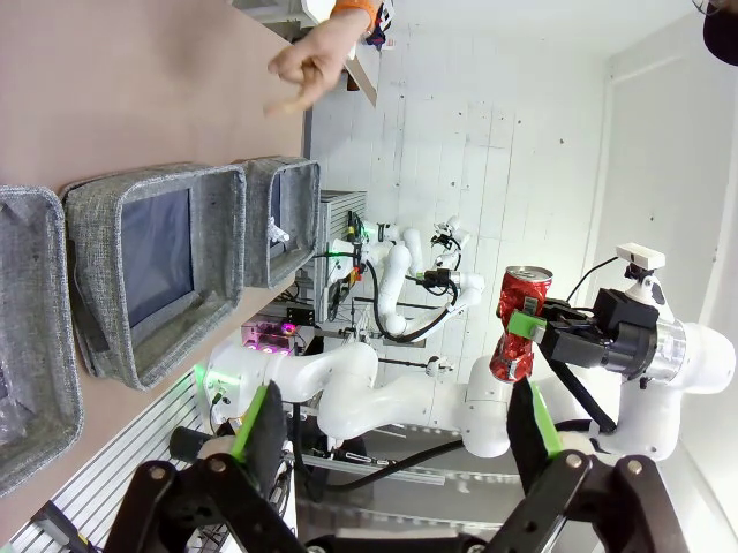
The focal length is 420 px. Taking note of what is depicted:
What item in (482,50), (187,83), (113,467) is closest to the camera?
(187,83)

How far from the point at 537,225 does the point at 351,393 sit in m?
2.945

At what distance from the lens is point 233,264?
24.35 inches

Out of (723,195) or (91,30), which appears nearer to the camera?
(91,30)

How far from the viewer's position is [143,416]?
70.5 centimetres

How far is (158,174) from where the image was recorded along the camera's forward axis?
0.396 meters

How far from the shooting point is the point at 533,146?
3.183 metres

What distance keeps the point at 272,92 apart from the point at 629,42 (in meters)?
2.769

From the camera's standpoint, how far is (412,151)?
341.2 centimetres

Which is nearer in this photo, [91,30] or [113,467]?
[91,30]

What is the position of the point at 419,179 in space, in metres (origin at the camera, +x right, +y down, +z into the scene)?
(0.372, -0.879, 3.461)

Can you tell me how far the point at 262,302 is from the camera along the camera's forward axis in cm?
91.9

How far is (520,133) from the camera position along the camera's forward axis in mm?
3176

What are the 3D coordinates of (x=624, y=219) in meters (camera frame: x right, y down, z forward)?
(1.807, -0.460, 2.642)

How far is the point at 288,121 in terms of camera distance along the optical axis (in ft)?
2.987

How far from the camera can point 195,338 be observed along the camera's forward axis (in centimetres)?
51.2

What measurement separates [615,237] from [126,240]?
3.189 m

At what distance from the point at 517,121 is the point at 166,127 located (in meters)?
3.243

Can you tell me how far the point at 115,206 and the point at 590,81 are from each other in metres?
3.670

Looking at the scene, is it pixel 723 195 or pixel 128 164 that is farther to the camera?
pixel 723 195

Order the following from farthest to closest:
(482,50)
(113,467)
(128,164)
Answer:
(482,50) → (113,467) → (128,164)

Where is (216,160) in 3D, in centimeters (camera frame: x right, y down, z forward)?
(-26.1, -20.1, 63.4)

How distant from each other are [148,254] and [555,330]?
48.9 cm
